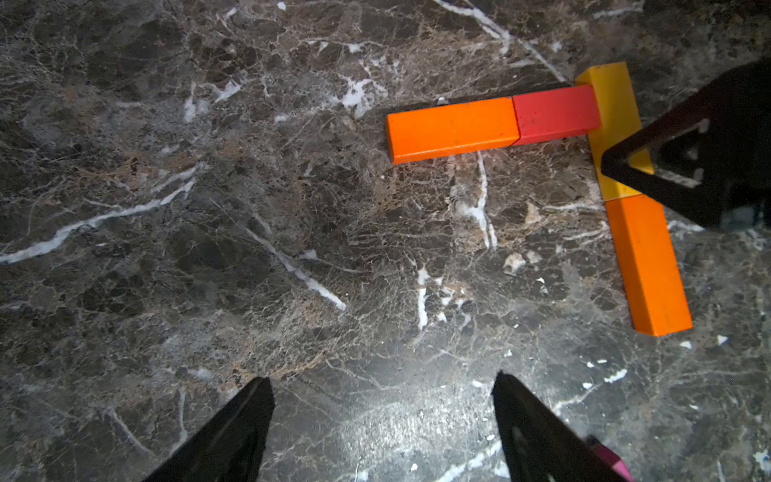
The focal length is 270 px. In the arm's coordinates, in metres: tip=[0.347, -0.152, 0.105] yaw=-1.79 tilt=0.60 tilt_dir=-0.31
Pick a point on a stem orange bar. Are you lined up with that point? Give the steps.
Stem orange bar: pixel (647, 267)
Going straight down, the gripper lands at: (371, 330)
Offset right in the image ≈ 0.190 m
Offset up in the image ≈ 0.039 m
Image right, in the arm's axes = (cos(yaw), sin(yaw)) = (cos(-1.79), sin(-1.79)) = (-0.217, -0.976)
Image up, in the arm's axes = (-sin(yaw), cos(yaw)) = (0.976, -0.217)
Move = offset right × image right + offset up × image up = 0.190 × (-0.217, -0.976) + 0.039 × (0.976, -0.217) = (-0.003, -0.194) m
Goal = tip + move = (0.347, -0.152) + (-0.003, -0.194) = (0.344, -0.346) m
Length of the move = √((-0.003)² + (-0.194)²) = 0.194 m
Lined up (within 0.02 m)? 0.194 ≥ 0.02, so no
